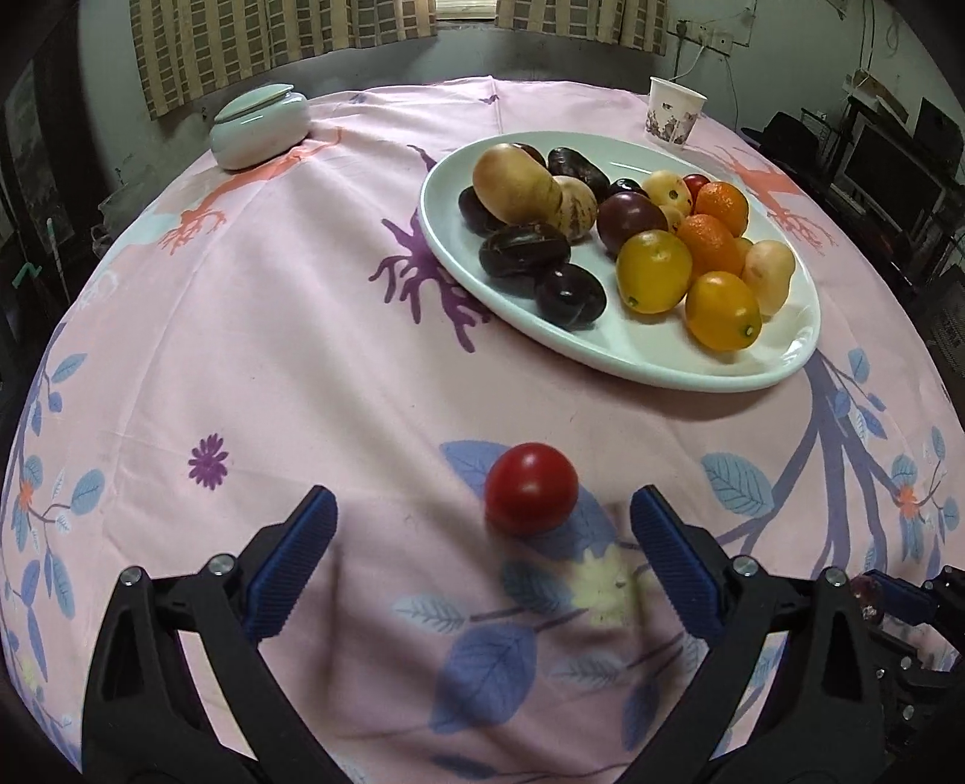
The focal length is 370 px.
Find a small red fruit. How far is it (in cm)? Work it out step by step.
Location: (531, 494)
Edges: (484, 489), (578, 489)
Size in the image = 578 - 484 = 94 px
Physical size ≈ 3.0 cm
Distance = focal length × physical size / size in the image = 370 × 3.0 / 94 = 11.8 cm
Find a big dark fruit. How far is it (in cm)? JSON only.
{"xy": [531, 249], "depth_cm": 15.2}
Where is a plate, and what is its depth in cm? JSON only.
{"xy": [648, 350], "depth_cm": 16.0}
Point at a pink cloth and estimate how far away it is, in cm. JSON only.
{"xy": [272, 336], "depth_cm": 17.1}
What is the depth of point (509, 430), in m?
0.143
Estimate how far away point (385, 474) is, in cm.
13.3
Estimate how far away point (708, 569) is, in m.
0.066
